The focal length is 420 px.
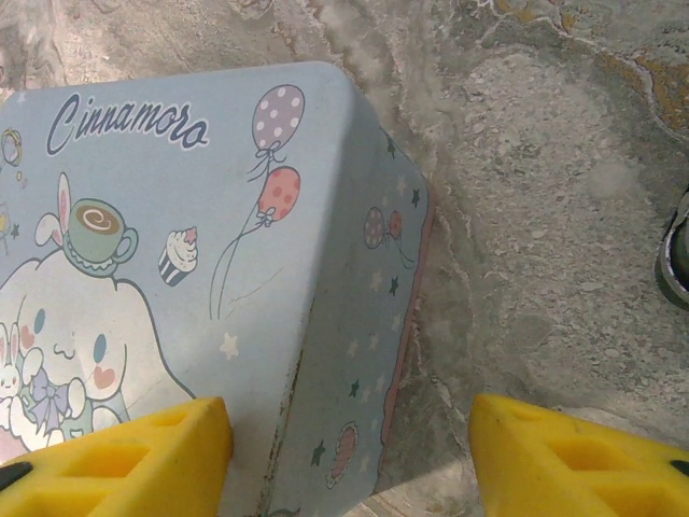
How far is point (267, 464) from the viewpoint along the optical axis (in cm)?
8.8

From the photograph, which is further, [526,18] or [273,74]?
[526,18]

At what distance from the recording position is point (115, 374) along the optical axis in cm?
11.5

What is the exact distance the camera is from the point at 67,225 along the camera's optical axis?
0.137 meters

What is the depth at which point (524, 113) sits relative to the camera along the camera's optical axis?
14.9 cm

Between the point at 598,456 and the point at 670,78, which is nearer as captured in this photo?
the point at 598,456

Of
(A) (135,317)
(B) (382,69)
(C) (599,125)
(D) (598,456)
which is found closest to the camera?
(D) (598,456)

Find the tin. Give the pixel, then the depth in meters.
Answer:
(163, 270), 0.112 meters

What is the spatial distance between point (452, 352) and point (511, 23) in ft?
0.408

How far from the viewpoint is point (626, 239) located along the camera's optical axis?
0.128 metres

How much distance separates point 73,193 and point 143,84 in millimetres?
43

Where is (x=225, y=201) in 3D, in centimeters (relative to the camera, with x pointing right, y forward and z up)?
(-3.0, 10.6, 1.4)

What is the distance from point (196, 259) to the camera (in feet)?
0.353

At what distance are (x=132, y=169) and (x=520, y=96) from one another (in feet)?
0.437

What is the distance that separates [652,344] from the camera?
120mm

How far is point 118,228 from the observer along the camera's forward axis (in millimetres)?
124

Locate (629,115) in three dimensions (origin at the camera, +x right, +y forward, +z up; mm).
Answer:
(91, 133, 46)

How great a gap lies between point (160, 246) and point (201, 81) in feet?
0.159
